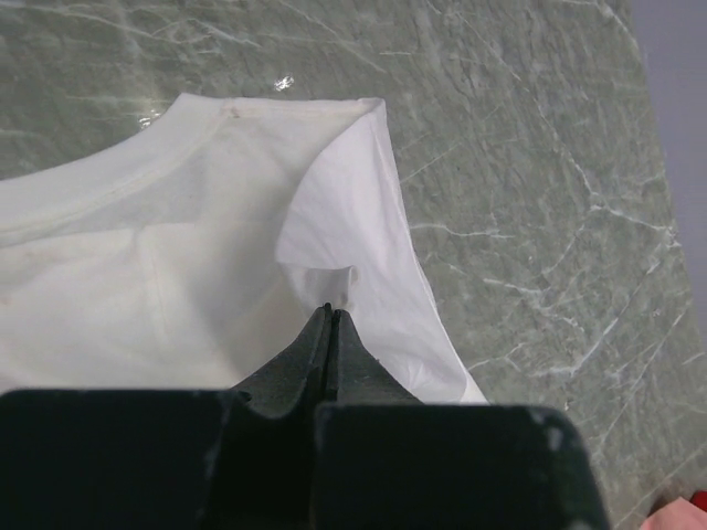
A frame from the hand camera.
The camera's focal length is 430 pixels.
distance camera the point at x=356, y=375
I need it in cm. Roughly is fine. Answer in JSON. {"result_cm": 9}
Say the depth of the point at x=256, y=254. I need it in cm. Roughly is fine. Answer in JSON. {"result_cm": 30}
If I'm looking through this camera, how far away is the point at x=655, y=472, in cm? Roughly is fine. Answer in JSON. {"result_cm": 58}
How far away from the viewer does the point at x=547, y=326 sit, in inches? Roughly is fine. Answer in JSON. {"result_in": 18}
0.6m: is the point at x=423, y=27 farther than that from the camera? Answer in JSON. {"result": false}
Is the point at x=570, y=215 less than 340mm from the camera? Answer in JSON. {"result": false}
